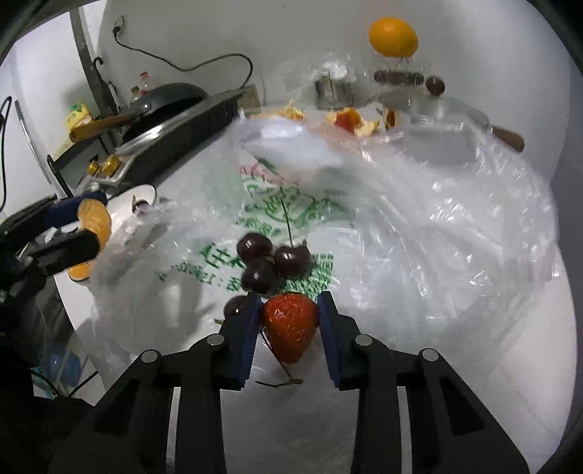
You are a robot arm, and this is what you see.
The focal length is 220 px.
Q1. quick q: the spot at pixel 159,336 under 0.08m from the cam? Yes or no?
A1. No

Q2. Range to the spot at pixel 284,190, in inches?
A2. 9.2

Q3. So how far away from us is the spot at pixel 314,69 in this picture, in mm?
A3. 374

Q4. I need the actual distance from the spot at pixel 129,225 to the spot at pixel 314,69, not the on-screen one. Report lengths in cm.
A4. 44.5

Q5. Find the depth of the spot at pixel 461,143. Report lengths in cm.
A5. 19.6

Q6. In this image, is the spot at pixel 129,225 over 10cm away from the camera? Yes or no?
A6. Yes

